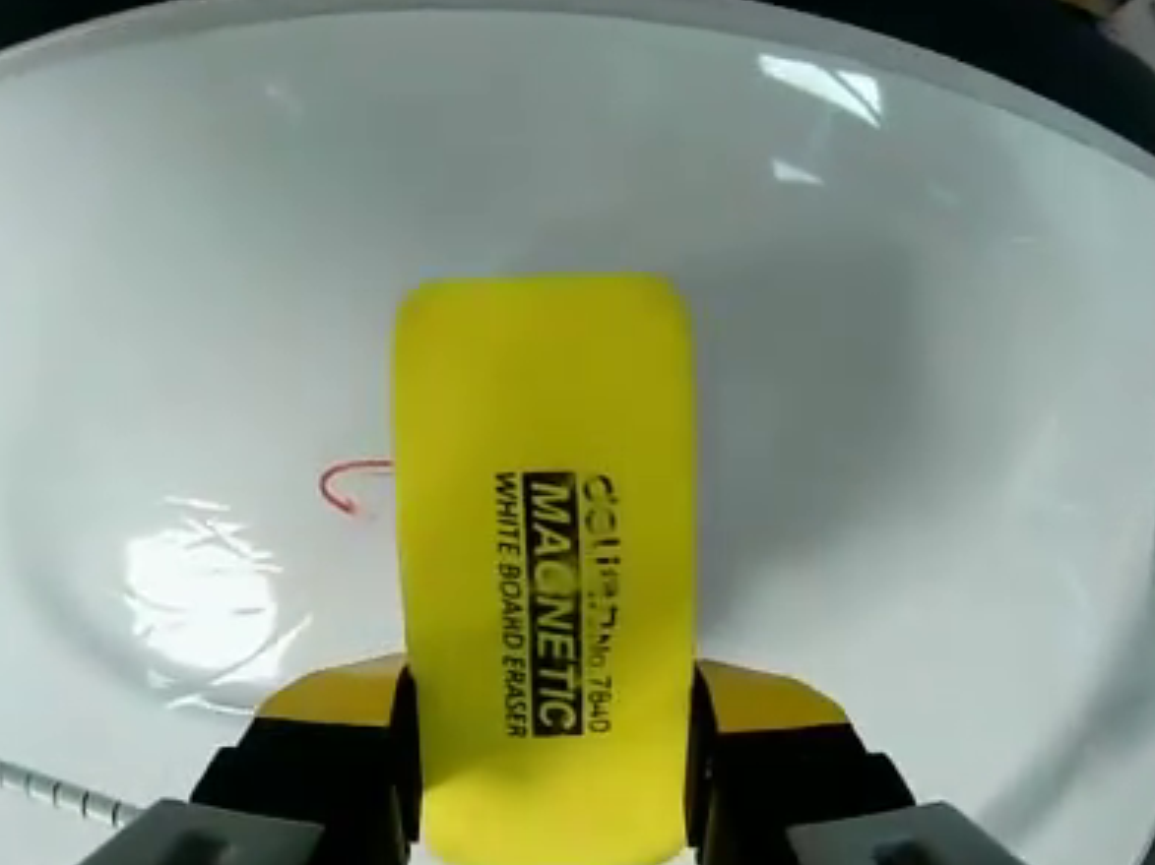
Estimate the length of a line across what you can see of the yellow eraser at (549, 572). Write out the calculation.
Physical size ≈ 4.3 cm
Opposite edges: (403, 572), (692, 572)
Size in pixels = 692 − 403 = 289 px
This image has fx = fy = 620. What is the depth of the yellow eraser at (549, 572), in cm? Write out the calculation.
Depth = focal length × physical size / size in pixels = 620 × 4.3 / 289 = 9.2 cm
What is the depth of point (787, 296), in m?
0.169
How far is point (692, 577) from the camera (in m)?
0.088
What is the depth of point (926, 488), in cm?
17.3
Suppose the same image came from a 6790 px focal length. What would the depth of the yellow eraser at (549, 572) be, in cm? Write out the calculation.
Depth = focal length × physical size / size in pixels = 6790 × 4.3 / 289 = 101.0 cm
